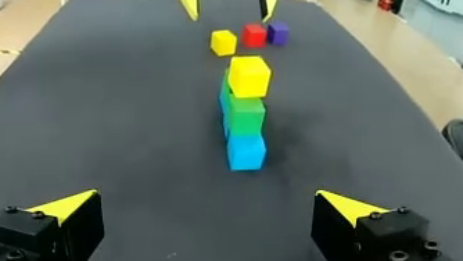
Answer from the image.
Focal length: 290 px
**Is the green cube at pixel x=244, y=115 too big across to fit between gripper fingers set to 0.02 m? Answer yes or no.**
yes

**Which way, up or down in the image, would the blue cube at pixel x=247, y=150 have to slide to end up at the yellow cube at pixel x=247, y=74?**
up

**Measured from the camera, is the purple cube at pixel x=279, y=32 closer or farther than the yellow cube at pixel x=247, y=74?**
farther

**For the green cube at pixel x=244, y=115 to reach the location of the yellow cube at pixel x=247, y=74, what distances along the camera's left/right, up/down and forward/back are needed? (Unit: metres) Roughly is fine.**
right: 0.00 m, then up: 0.04 m, then forward: 0.00 m

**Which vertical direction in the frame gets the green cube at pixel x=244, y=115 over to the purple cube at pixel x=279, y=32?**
up

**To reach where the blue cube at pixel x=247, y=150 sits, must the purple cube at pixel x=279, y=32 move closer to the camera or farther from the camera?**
closer

